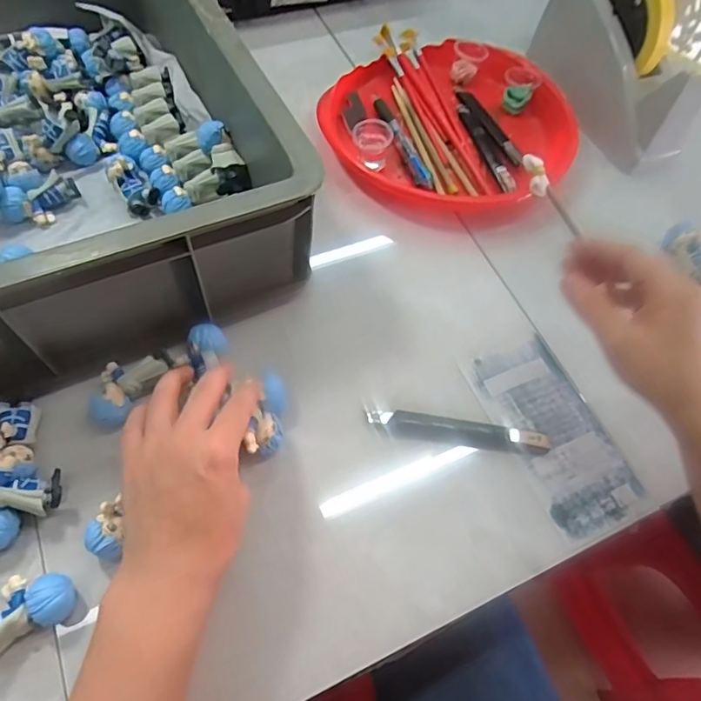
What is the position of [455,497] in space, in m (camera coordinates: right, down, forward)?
(0.075, 0.105, 0.371)

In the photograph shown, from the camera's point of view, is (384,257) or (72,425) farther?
(384,257)

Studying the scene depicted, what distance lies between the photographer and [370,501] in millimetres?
359

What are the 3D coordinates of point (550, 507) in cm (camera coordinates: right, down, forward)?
(14.4, 11.3, 37.4)

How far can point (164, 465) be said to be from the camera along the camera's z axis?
0.912ft

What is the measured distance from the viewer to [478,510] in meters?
0.369

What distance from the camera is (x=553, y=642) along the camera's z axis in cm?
102.8

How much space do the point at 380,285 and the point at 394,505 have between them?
0.188m

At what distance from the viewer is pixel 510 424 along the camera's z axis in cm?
40.1

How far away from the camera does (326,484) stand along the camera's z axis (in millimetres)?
364

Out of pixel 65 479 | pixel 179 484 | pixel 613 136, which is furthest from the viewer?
pixel 613 136

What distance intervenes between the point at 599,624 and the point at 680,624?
0.176 metres

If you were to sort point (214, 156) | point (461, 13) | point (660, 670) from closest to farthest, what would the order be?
point (214, 156) → point (461, 13) → point (660, 670)

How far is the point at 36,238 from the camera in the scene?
43.7 cm

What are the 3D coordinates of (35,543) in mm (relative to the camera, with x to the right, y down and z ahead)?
(-200, 122, 331)

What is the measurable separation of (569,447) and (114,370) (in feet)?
1.118

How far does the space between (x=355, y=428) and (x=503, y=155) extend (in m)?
0.335

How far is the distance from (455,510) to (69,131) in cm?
45.0

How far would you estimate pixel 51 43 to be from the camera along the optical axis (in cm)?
51.3

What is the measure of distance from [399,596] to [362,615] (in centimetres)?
2.7

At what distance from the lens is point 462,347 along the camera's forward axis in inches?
17.07

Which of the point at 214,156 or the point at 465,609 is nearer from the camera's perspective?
the point at 465,609

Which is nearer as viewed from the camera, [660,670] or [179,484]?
[179,484]
